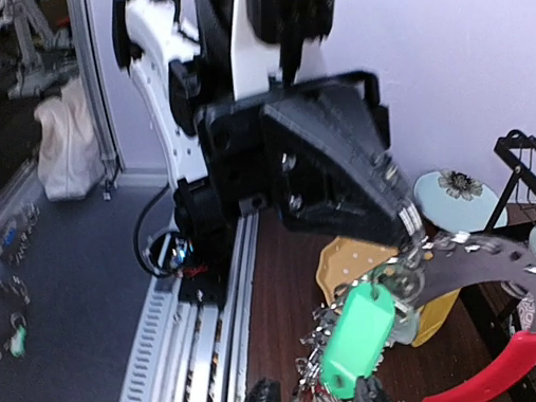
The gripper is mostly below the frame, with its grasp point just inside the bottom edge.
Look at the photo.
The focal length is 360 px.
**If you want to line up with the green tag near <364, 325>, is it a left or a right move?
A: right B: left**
A

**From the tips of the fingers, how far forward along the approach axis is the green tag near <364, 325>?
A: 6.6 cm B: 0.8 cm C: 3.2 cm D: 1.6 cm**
C

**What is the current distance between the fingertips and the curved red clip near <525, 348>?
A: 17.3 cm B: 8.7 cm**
B

